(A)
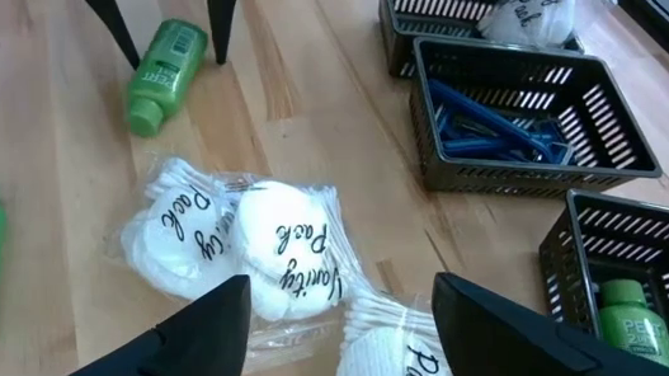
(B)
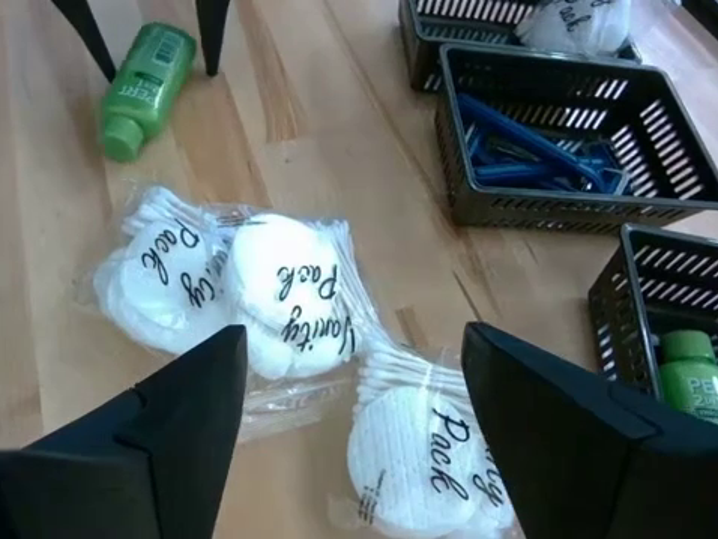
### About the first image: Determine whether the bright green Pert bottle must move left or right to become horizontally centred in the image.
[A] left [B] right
A

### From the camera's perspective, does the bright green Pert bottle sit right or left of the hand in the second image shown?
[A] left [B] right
B

